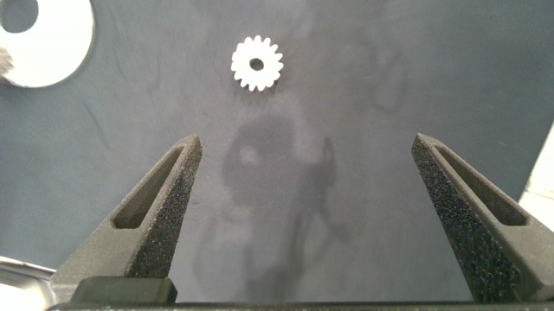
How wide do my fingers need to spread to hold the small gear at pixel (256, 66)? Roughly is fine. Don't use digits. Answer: Five centimetres.
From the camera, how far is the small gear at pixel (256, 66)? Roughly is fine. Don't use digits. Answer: Twenty-nine centimetres.
